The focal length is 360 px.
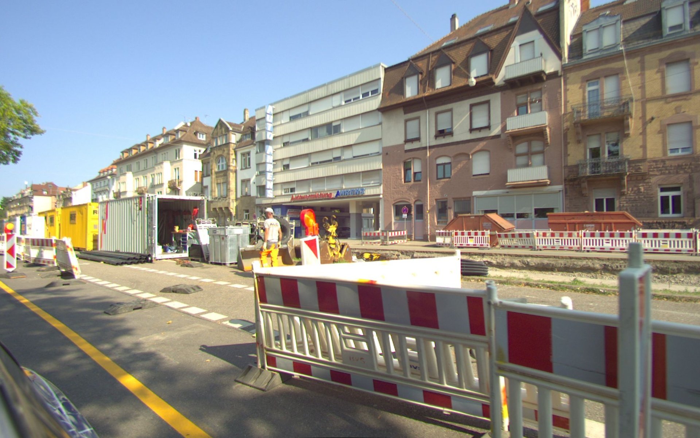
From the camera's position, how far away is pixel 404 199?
105 feet

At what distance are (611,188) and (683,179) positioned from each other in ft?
10.8

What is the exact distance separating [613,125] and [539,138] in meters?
4.15

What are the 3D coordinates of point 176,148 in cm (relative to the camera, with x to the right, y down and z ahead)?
(-2856, -1139, 6173)

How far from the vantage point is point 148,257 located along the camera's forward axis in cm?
1404

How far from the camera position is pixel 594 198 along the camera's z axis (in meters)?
23.0

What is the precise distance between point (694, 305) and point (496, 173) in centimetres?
2247

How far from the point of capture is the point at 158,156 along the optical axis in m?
66.4

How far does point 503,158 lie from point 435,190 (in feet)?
18.9

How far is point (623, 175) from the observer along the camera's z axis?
2127cm

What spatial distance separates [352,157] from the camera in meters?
36.2

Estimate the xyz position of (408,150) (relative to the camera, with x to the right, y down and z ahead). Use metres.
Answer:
(5.57, -5.70, 31.77)

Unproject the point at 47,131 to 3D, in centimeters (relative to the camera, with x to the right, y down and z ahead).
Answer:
(-2599, -736, 3187)

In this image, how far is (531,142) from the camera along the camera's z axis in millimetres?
25476

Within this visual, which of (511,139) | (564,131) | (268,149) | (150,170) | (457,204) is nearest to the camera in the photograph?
(564,131)

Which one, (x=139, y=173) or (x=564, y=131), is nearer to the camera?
(x=564, y=131)

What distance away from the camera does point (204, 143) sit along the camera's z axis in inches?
2491

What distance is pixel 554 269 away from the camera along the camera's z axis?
1390 cm

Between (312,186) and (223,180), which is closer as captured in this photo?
(312,186)

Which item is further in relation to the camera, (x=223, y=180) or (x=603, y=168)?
(x=223, y=180)

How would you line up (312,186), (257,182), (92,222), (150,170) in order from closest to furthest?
(92,222) < (312,186) < (257,182) < (150,170)

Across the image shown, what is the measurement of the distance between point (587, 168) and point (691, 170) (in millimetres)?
4833

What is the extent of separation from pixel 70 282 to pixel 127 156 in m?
82.2
